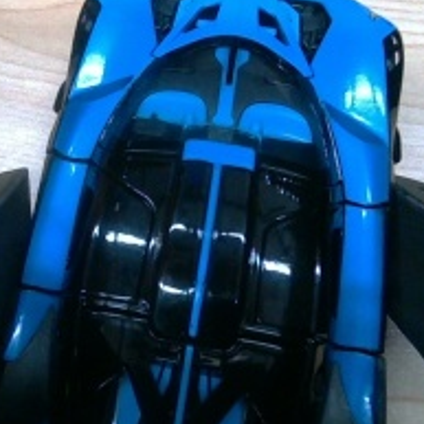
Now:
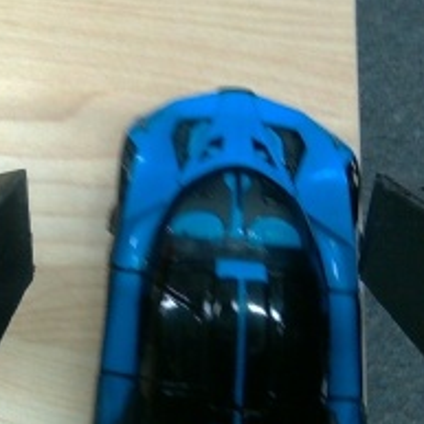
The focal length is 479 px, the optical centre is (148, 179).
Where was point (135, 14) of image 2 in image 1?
out of view
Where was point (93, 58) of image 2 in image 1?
out of view
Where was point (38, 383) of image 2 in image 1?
out of view
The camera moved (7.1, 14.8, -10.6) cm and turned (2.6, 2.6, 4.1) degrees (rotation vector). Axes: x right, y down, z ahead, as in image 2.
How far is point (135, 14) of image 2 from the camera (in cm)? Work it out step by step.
Match in image 1: out of view, so can't triangulate
Estimated depth ~ 18.2 cm
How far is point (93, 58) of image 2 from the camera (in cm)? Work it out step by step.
Match in image 1: out of view, so can't triangulate
Estimated depth ~ 17.5 cm
